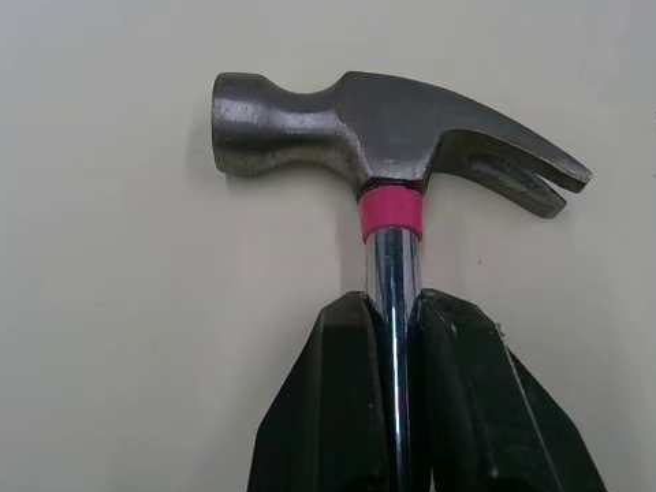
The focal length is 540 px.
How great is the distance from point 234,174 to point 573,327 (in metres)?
0.07

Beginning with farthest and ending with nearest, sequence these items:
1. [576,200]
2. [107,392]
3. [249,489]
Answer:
1. [576,200]
2. [107,392]
3. [249,489]

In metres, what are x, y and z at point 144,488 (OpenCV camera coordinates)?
(-0.030, 0.040, 0.089)

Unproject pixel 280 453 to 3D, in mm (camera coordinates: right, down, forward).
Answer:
(-6, 25, 64)

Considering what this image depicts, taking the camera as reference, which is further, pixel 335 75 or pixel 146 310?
pixel 335 75

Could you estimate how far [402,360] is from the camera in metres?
0.09

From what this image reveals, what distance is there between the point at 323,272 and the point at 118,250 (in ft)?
0.13

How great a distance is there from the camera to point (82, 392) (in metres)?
0.10

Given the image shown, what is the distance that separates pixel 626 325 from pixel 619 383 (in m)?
0.01

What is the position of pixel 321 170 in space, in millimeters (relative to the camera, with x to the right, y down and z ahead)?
(-1, -16, 116)

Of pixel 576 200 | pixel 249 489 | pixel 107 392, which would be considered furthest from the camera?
pixel 576 200

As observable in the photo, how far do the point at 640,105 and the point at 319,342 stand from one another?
0.327 feet

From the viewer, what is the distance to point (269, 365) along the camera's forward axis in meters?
0.10

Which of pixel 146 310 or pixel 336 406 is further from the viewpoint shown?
pixel 146 310

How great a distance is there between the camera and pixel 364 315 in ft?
0.29

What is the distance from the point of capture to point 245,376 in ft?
0.32

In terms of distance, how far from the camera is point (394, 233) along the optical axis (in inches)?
3.87

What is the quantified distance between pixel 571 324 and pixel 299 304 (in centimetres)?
5.3

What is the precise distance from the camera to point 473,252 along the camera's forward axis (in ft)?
0.36

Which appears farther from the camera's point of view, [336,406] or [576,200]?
[576,200]

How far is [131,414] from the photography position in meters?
0.09

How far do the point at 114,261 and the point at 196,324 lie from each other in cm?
2.1

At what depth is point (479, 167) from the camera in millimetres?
111
